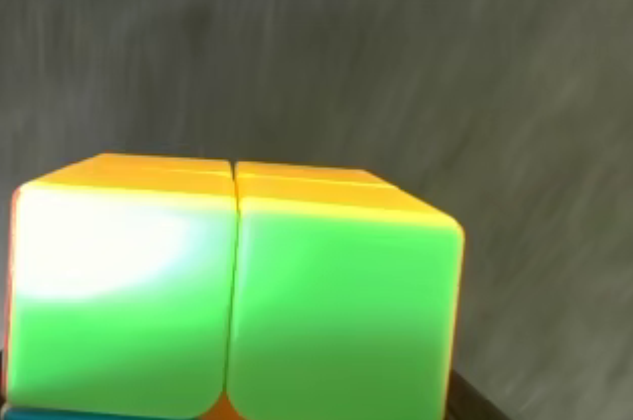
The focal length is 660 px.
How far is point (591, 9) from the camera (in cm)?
25.6
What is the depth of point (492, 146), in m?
0.244
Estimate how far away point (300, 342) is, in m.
0.075
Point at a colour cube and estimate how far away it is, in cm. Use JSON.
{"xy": [233, 291], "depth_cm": 7.5}
